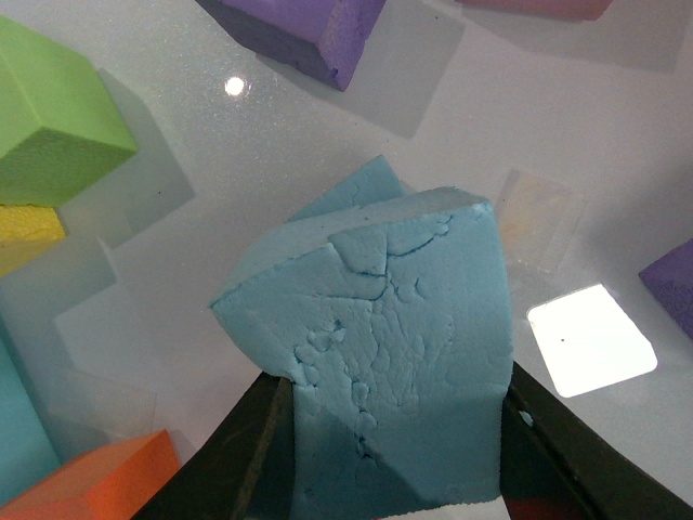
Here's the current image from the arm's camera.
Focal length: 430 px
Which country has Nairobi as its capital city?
Nairobi is the capital of Kenya.
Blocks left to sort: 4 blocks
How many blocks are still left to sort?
There are 4 blocks left to sort.
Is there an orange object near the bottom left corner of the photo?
Yes, there is
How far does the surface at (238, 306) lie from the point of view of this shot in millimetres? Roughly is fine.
81
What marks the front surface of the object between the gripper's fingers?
Cracks and creases
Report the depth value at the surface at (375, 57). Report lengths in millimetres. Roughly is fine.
211
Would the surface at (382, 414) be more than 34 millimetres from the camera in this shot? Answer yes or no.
yes
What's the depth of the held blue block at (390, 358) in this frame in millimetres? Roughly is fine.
82
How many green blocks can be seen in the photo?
There is one green block.
